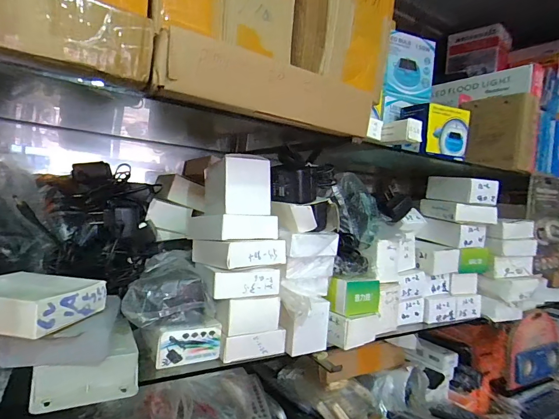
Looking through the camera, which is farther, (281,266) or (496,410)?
(496,410)

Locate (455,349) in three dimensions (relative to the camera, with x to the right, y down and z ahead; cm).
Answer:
(40.1, 31.8, 79.4)

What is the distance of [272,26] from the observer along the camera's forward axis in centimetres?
39.7

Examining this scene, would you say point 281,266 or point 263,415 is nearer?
point 281,266

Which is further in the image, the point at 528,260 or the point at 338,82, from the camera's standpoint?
the point at 528,260

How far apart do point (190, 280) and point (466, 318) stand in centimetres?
50.1

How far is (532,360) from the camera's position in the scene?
67.8cm

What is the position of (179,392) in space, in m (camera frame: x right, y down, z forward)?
(-0.149, 0.273, 0.517)

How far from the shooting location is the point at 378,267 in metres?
0.51

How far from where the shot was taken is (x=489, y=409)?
2.607 feet

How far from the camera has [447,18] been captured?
104.0 cm

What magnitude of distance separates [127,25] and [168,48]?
1.38 inches

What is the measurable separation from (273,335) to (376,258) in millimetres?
196

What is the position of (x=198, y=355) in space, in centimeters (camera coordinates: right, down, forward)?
(-8.9, 15.9, 38.0)

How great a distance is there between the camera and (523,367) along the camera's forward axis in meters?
0.67

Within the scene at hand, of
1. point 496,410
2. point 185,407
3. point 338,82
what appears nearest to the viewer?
point 338,82

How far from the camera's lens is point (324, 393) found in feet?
2.13

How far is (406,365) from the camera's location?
0.73 meters

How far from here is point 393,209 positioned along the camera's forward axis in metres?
0.58

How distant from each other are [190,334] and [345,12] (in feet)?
1.31

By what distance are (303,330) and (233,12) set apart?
36.9cm

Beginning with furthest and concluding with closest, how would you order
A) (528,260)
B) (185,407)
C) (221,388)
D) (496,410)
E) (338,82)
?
1. (496,410)
2. (528,260)
3. (221,388)
4. (185,407)
5. (338,82)

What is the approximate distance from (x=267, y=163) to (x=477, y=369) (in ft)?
2.35
